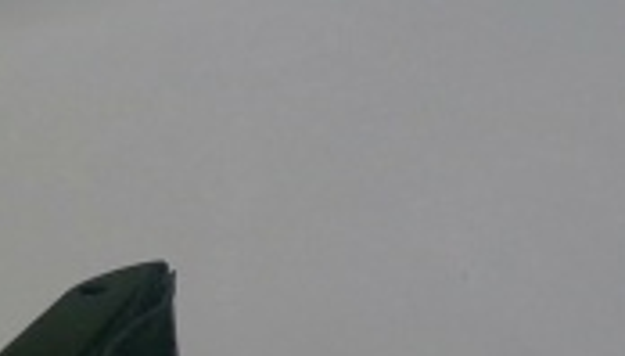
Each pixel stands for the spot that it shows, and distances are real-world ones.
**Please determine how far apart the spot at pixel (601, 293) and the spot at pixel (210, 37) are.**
172 millimeters.

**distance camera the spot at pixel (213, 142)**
246 millimeters.

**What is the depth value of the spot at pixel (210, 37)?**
297 millimeters.

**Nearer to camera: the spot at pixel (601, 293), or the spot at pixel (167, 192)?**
The spot at pixel (601, 293).

